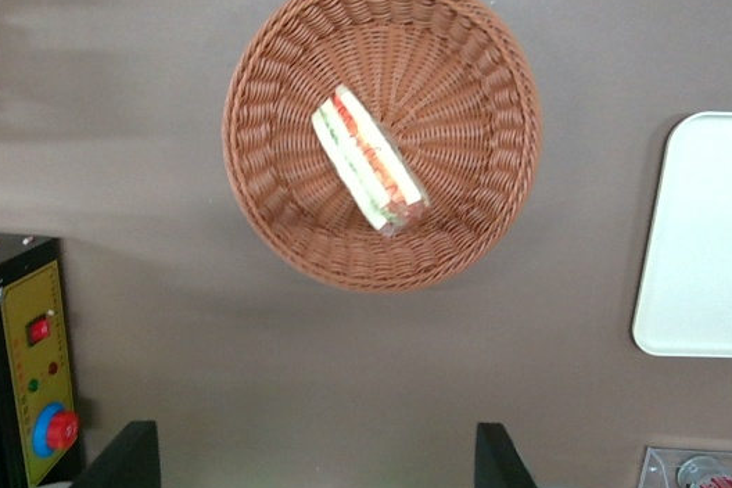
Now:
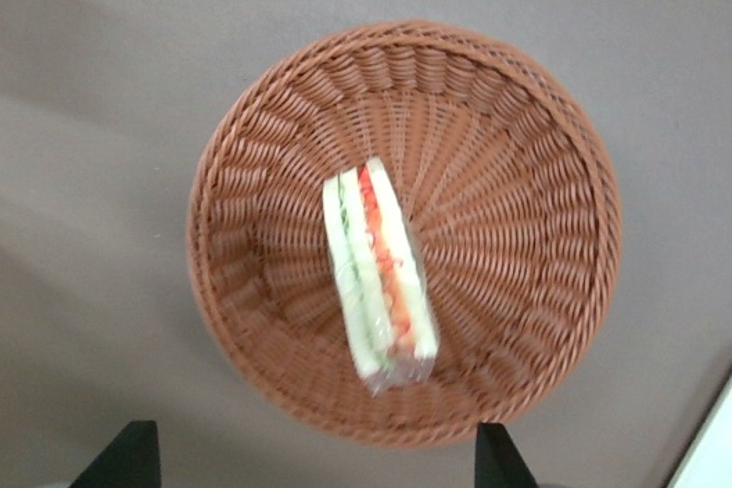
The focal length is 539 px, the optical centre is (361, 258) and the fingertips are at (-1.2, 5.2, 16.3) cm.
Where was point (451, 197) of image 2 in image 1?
[404, 93]
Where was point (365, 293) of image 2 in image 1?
[362, 177]
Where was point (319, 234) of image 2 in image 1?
[322, 156]
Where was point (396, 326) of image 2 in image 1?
[388, 189]
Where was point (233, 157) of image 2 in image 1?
[243, 121]
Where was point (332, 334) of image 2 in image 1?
[357, 224]
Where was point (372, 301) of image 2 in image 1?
[368, 180]
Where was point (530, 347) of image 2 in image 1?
[499, 181]
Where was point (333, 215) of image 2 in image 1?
[324, 135]
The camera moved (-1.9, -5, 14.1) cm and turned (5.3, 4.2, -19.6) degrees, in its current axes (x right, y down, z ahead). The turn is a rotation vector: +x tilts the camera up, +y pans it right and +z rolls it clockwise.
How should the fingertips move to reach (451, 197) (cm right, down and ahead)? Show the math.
In image 1: (404, 93)
Lens distortion: small
Without the rotation = (404, 93) rotated by (-5.3, -4.2, 19.6) degrees = (408, 163)
Shift in x = 408 − 451 = -43 px
Pixels from centre = 408 − 361 = 47 px
Depth = (focal length × move right − pixels from centre × move ahead) / shift = (539 × (-1.9) − 47 × 14.1) / (-43) = (-1024.1 − 662.7) / (-43) = -1686.8 / (-43) = 39.2 cm
Right of the camera = (x − centre x) × depth / focal length = (451 − 361) × 39.2 / 539 = 6.5 cm
Down from the camera = (y − centre y) × depth / focal length = (197 − 258) × 39.2 / 539 = -4.4 cm
Offset = (right, down, depth) − fingertips = (6.5, -4.4, 39.2) − (-1.2, 5.2, 16.3) = (7.7, -9.6, 22.9) cm
Between the fingers? no
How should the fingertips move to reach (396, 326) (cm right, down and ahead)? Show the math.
In image 1: (388, 189)
Lens distortion: small
Without the rotation = (388, 189) rotated by (-5.3, -4.2, 19.6) degrees = (362, 245)
Shift in y = 245 − 326 = -81 px
Pixels from centre = 245 − 258 = -13 px
Depth = (focal length × move down − pixels from centre × move ahead) / shift = (539 × (-5) − (-13) × 14.1) / (-81) = (-2695 − (-183.3)) / (-81) = -2511.7 / (-81) = 31.0 cm
Right of the camera = (x − centre x) × depth / focal length = (396 − 361) × 31.0 / 539 = 2.0 cm
Down from the camera = (y − centre y) × depth / focal length = (326 − 258) × 31.0 / 539 = 3.9 cm
Offset = (right, down, depth) − fingertips = (2.0, 3.9, 31.0) − (-1.2, 5.2, 16.3) = (3.2, -1.3, 14.7) cm
Between the fingers? no
